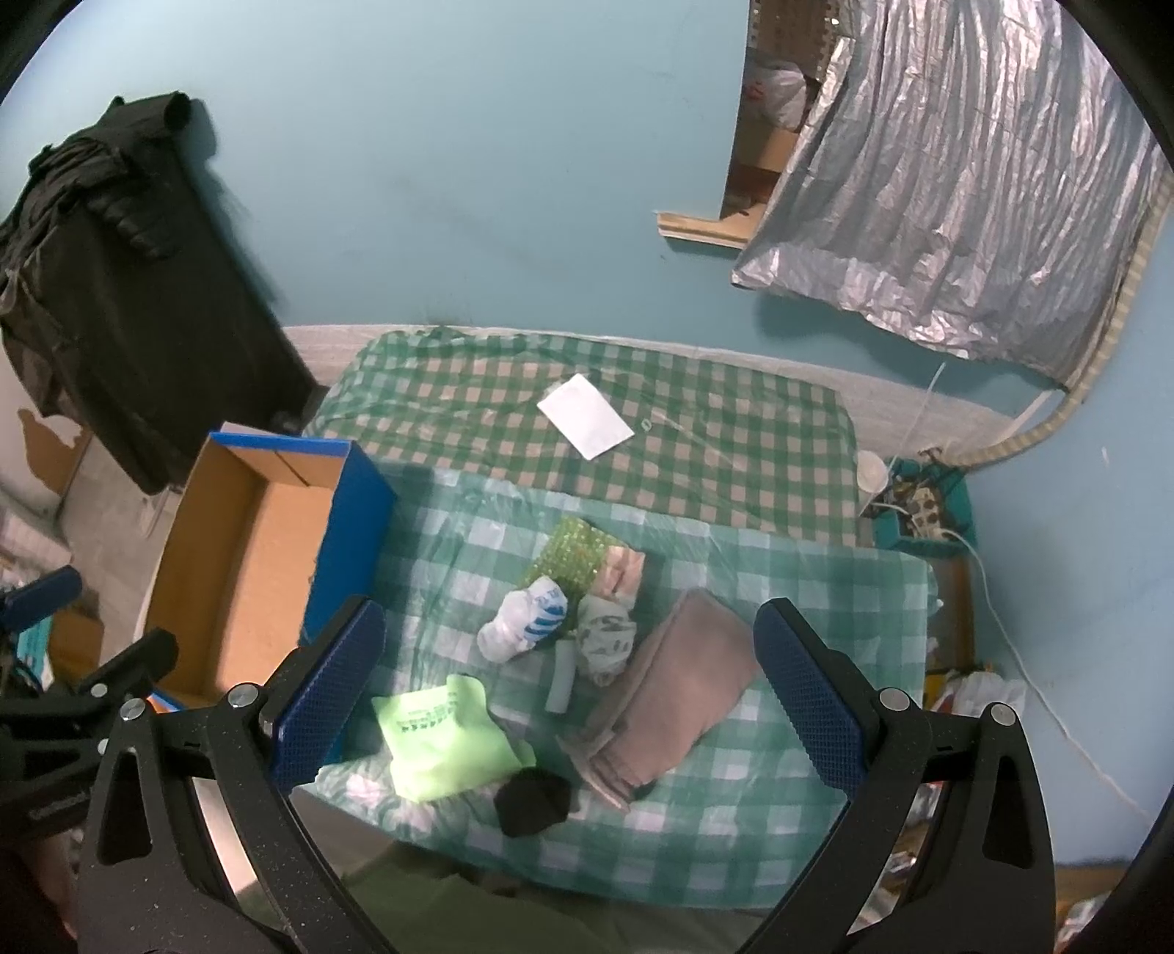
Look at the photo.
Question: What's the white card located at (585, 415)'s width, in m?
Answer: Approximately 0.117 m

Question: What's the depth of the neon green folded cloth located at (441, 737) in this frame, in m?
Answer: Approximately 0.332 m

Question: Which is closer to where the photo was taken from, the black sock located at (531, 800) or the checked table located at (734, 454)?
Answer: The black sock

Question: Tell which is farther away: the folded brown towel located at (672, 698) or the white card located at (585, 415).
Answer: The white card

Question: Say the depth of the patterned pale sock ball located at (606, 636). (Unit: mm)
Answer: Approximately 353 mm

